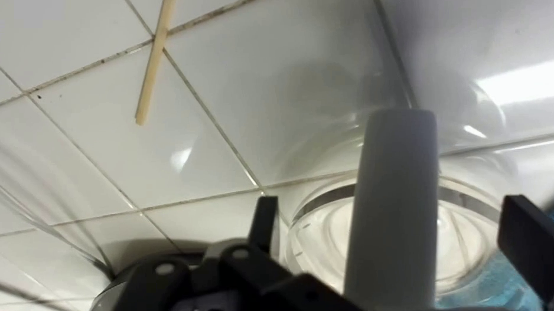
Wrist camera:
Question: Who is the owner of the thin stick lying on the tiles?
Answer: Cannot be determined from the photo

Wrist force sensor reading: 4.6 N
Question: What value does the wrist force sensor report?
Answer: The wrist force sensor reports 4.6 N.

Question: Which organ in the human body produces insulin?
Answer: The pancreas

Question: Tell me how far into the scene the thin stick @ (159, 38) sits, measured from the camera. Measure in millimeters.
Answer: The thin stick @ (159, 38) sits about 226 mm away.

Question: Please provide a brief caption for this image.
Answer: Gripper above a white tiled surface

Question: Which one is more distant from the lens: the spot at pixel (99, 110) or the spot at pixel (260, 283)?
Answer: Probably the spot at pixel (99, 110).

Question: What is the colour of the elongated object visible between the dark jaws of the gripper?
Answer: Grey

